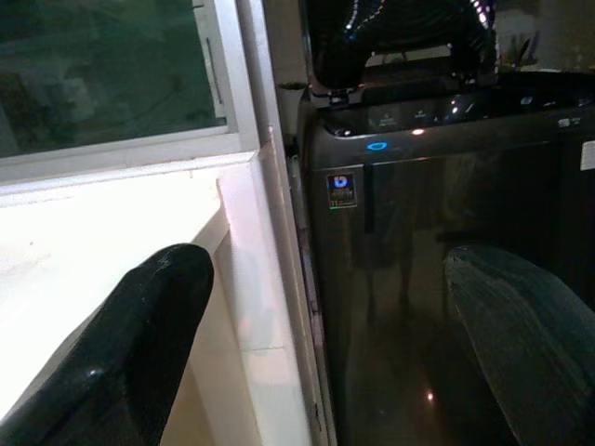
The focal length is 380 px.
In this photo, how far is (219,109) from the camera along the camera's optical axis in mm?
506

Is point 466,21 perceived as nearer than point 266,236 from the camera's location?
No

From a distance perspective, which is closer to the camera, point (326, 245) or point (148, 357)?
point (148, 357)

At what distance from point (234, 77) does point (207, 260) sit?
429mm

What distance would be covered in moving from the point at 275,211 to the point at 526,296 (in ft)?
1.591

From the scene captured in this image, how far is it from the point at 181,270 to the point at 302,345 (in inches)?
23.09

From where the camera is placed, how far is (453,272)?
0.313 ft

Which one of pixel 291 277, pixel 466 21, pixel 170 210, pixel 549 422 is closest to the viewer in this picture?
pixel 549 422

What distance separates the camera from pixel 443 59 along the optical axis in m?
0.942

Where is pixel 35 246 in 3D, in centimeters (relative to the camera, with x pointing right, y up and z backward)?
(-31.3, -3.0, -45.3)

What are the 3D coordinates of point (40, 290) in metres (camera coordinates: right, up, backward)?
(-0.229, -0.061, -0.337)

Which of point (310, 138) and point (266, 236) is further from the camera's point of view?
point (310, 138)

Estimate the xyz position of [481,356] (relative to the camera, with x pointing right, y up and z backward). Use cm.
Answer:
(4.1, -3.0, -8.5)

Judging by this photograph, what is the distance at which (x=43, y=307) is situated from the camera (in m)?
0.302

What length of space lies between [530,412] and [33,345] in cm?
28.5

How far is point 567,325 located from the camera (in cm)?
6.2

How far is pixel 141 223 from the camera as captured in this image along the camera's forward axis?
467 mm

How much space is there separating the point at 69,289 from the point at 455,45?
957mm

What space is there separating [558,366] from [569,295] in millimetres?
15

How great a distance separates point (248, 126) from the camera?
0.491 m

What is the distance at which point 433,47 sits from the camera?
3.106ft

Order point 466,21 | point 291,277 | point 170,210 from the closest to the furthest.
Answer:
point 170,210, point 291,277, point 466,21

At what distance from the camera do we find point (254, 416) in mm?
618
